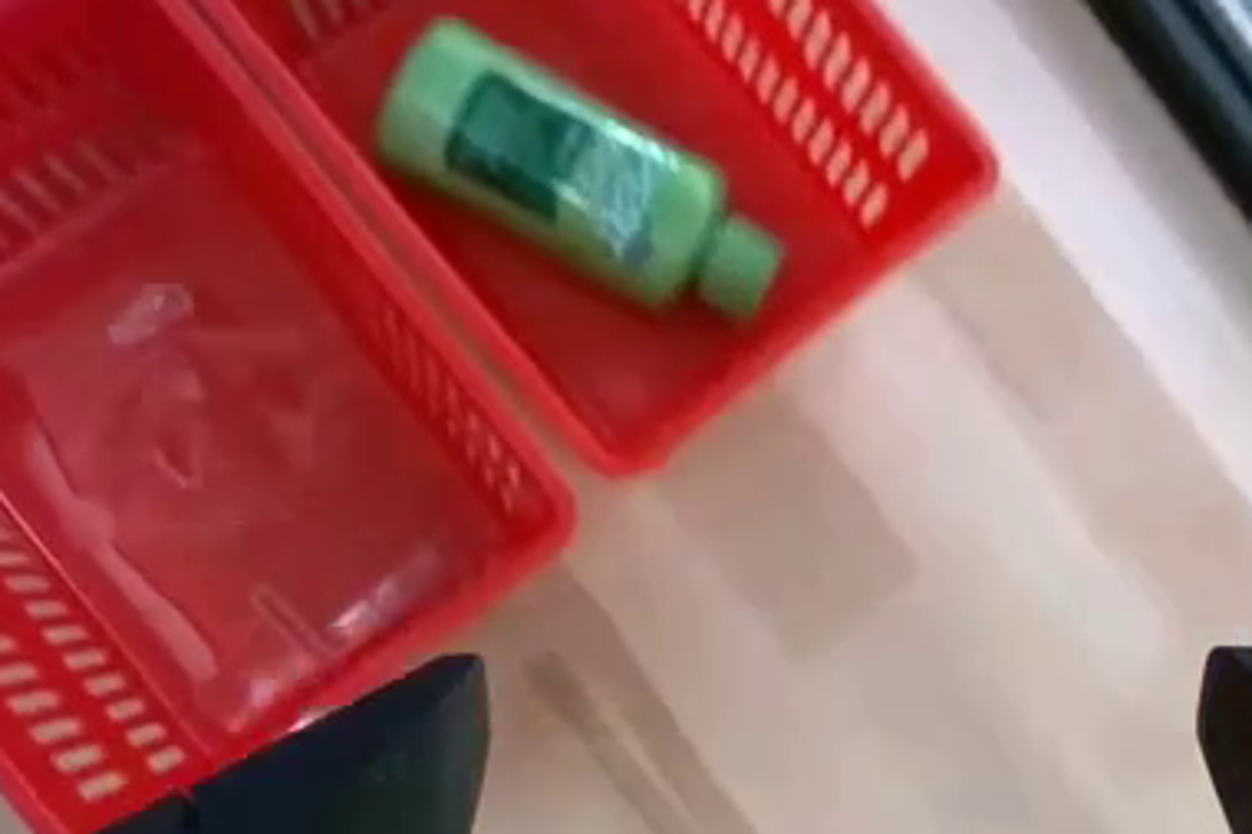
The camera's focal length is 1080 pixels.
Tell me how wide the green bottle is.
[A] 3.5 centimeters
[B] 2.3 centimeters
[A] 3.5 centimeters
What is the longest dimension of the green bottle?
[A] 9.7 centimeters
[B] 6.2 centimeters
[A] 9.7 centimeters
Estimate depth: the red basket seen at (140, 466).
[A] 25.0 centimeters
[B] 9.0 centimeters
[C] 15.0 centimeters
[A] 25.0 centimeters
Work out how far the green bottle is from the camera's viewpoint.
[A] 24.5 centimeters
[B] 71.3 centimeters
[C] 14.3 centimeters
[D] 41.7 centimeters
[A] 24.5 centimeters
